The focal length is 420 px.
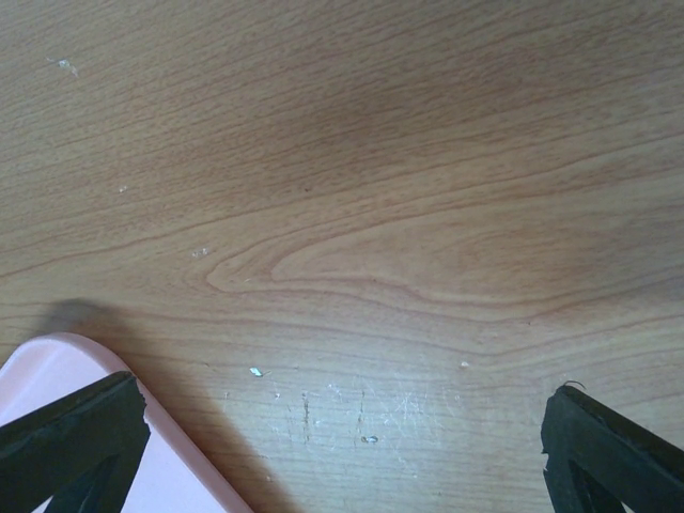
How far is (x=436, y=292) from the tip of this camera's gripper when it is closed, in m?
0.049

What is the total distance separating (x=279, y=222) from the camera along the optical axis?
139 mm

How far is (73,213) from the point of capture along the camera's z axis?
16.3 cm

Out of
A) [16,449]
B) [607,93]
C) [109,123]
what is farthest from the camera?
[109,123]

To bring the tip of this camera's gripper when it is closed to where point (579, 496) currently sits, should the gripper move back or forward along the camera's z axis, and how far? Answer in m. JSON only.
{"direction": "back", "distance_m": 0.018}

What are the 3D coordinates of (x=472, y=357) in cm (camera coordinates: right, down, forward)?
(4.1, 3.2, 13.0)

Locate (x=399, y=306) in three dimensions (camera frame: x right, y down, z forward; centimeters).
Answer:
(1.8, 1.6, 13.3)

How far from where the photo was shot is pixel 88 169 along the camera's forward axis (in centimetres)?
15.6

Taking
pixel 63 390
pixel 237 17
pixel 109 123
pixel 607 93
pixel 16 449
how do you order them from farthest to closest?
pixel 63 390 > pixel 109 123 > pixel 237 17 > pixel 607 93 > pixel 16 449

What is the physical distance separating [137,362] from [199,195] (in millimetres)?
78

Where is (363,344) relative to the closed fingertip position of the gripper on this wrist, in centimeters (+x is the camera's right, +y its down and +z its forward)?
(0.6, -0.4, 4.4)

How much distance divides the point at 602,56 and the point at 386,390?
11.4 centimetres

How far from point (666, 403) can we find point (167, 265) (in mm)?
166

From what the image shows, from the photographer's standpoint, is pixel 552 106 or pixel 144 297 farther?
pixel 144 297

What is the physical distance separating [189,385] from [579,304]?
0.142 meters

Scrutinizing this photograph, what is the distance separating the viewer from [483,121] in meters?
0.114

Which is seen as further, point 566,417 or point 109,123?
point 109,123

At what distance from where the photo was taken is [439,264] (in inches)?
4.99

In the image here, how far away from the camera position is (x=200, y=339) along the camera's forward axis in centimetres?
15.9

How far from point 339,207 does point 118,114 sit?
0.286 feet

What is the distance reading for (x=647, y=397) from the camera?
0.118 m

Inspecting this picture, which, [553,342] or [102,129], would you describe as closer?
[553,342]

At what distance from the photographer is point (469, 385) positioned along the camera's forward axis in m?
0.133

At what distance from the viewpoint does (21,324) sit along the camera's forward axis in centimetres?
18.5

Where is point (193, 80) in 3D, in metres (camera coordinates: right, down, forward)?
(-0.049, -0.057, 0.136)

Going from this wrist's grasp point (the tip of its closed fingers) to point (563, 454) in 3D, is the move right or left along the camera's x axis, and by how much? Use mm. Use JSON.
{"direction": "right", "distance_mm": 43}
